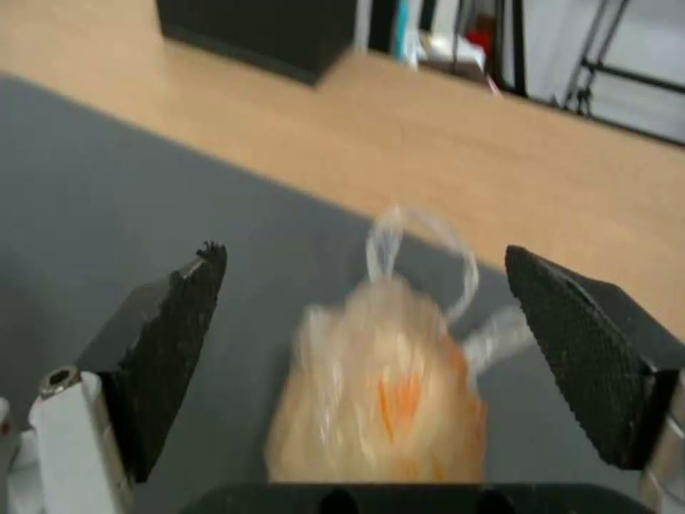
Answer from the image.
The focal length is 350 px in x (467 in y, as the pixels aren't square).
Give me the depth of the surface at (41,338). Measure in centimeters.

17.3 cm

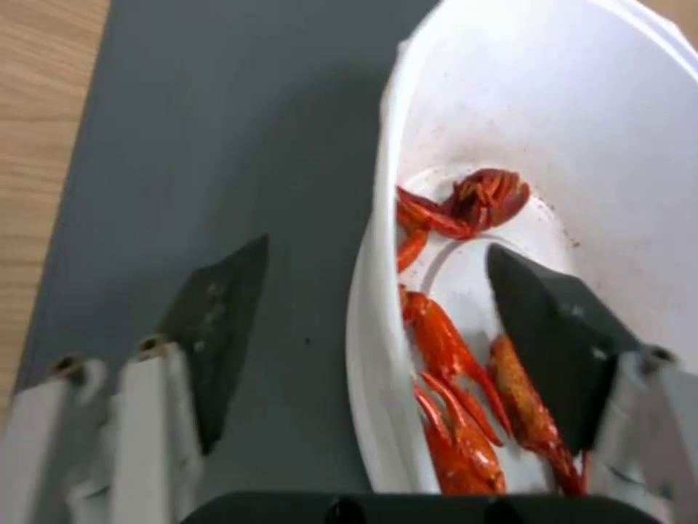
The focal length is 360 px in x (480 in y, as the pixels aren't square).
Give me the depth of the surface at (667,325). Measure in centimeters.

19.7 cm

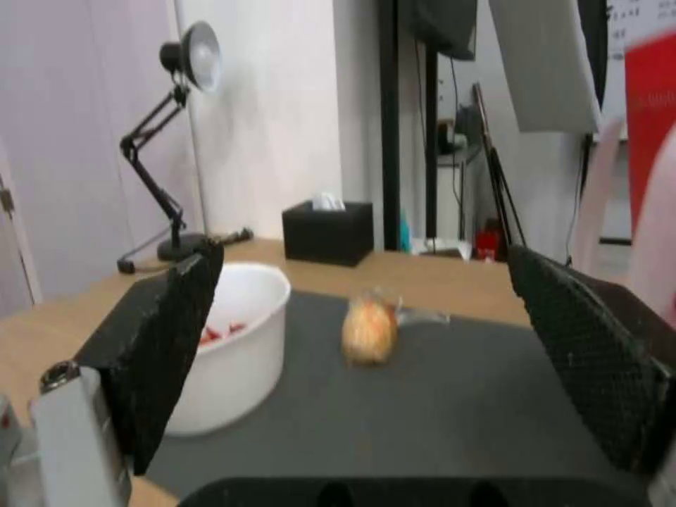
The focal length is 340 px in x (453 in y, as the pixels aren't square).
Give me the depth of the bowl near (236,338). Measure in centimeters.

37.3 cm

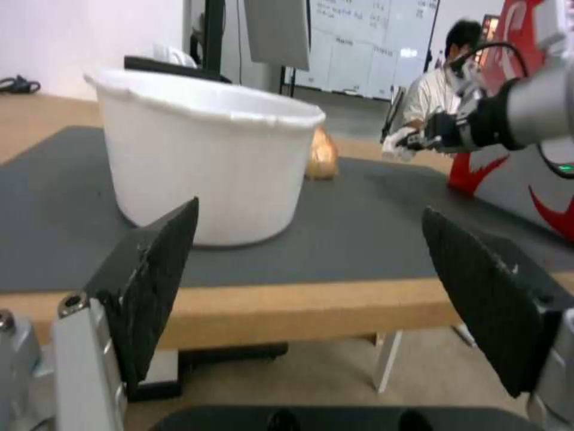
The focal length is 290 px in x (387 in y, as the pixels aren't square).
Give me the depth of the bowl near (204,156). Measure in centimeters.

22.9 cm

